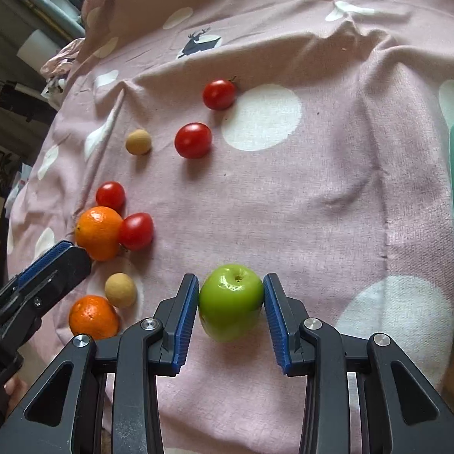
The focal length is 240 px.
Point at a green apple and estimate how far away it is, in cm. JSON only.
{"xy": [231, 307], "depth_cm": 10.3}
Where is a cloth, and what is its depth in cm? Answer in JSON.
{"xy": [328, 194], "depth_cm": 13.3}
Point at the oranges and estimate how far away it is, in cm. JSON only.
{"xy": [98, 233], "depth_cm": 16.0}
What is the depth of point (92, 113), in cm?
29.9
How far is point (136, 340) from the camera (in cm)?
6.8
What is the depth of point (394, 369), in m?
0.052
